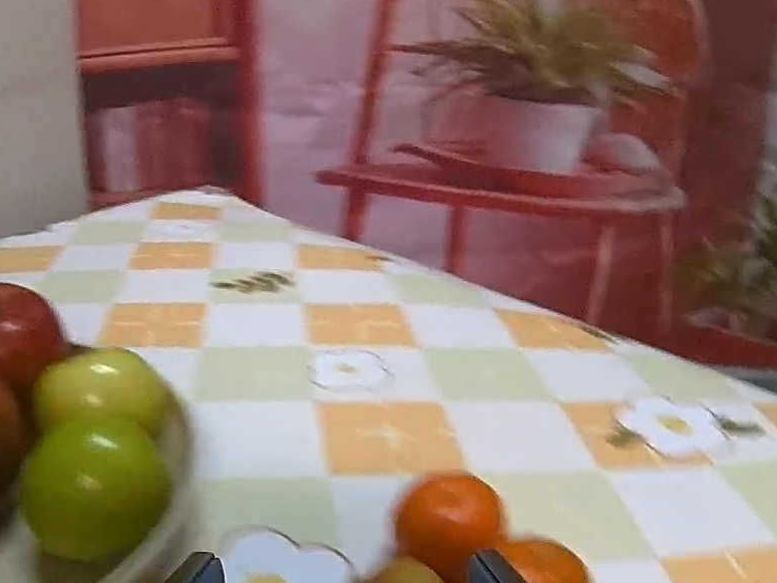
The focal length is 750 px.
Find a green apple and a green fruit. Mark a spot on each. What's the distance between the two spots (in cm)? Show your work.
Green apple: at (115, 383), depth ~ 25.2 cm
Green fruit: at (98, 488), depth ~ 21.0 cm
Difference in the image plane ~ 3.2 cm
Depth difference = 25.2 - 21.0 = 4.2 cm
Total distance = sqrt(difference in the image plane**2 + depth difference**2) = sqrt(3.2**2 + 4.2**2) = 5.3 cm
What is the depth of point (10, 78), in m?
1.028
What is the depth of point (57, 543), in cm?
21.2
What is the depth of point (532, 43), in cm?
76.7
